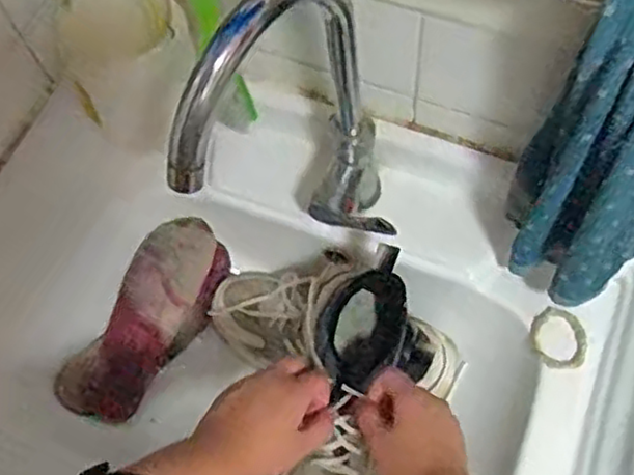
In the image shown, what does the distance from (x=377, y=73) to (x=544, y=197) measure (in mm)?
208

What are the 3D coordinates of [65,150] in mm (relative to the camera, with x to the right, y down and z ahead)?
(-248, -86, 757)

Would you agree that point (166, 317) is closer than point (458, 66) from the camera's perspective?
No

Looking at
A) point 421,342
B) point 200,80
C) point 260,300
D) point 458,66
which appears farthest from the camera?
point 260,300

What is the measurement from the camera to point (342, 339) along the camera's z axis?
70.6cm

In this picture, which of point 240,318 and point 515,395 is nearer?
point 515,395

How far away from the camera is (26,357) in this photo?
0.74m

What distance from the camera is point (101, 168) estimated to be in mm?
757

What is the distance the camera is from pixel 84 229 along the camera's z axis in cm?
75.8

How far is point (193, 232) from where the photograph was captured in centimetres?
83.3

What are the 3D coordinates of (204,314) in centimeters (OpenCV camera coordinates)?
(-12.4, 8.7, 83.3)

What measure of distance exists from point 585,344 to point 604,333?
0.02m

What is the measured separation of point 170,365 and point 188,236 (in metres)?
0.14

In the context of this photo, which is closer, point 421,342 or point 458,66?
point 458,66

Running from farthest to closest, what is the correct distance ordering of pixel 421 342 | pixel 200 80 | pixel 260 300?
1. pixel 260 300
2. pixel 421 342
3. pixel 200 80

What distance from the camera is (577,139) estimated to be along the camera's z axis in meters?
0.51

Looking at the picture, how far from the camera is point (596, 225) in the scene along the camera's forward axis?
1.823 feet

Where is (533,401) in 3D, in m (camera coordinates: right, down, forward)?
(0.205, 0.156, 0.678)

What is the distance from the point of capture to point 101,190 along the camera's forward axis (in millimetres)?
758

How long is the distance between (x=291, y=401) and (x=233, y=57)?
10.71 inches

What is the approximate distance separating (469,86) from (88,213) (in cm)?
39.5

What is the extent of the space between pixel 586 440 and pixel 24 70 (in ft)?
2.10

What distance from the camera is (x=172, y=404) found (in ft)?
2.56
